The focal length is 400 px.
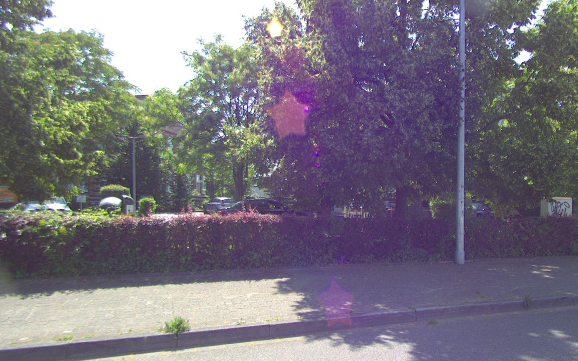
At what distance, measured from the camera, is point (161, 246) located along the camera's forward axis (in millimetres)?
7305

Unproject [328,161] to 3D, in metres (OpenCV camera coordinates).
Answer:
(0.86, -0.39, 8.70)

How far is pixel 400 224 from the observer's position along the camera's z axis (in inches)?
340

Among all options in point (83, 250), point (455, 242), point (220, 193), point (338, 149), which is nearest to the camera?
point (83, 250)

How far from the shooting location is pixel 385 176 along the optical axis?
9.43m

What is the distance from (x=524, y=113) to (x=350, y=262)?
28.1 feet

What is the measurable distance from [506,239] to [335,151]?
5.17 metres

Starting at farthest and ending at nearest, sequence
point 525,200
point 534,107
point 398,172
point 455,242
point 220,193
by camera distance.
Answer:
point 220,193, point 534,107, point 525,200, point 398,172, point 455,242

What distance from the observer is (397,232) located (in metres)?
8.71

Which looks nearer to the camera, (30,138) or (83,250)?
(83,250)

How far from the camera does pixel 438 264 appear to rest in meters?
8.48

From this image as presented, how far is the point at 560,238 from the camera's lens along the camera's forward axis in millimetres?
10176

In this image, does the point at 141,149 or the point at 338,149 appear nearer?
the point at 338,149

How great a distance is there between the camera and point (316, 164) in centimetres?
1040

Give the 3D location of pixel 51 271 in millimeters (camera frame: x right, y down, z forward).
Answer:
(-3823, 1435, 6857)

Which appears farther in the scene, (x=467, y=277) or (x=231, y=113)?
(x=231, y=113)

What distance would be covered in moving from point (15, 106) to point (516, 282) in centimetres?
994

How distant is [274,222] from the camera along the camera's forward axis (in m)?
7.95

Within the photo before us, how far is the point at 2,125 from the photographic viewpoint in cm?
819

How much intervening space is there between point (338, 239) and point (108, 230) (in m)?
4.26

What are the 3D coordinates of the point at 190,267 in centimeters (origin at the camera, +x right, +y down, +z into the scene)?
(-177, 152, 741)

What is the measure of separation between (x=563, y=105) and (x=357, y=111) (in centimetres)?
687

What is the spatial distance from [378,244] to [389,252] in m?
0.34
